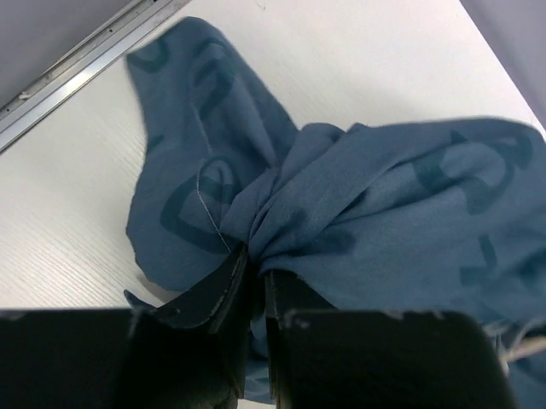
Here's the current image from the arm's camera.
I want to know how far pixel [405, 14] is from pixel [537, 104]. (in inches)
8 in
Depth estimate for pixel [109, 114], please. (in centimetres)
28 cm
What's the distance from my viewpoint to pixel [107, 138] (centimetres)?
28 cm
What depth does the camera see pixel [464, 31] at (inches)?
15 in
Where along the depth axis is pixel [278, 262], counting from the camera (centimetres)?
11 cm
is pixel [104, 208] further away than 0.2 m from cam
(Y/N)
Y
